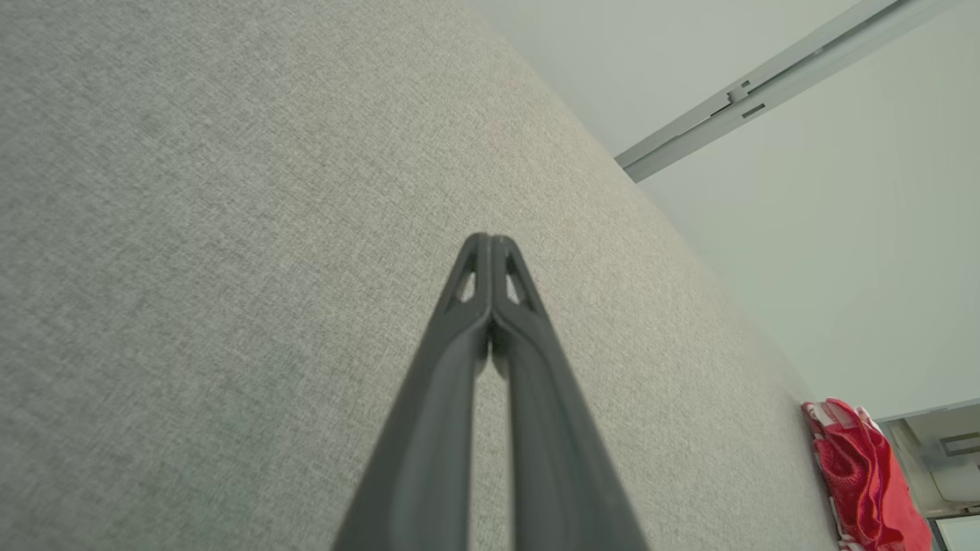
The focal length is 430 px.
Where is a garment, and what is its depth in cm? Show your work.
Pixel: (863, 477)
Endpoints: (828, 490), (901, 469)
Size in pixels = √((901 − 828)² + (490 − 469)²) = 76 px
Real size ≈ 7.1 cm
Depth = focal length × real size / size in pixels = 430 × 7.1 / 76 = 40.2 cm
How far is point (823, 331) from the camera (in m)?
0.883
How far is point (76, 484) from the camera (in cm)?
9.8
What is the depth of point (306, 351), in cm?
14.3
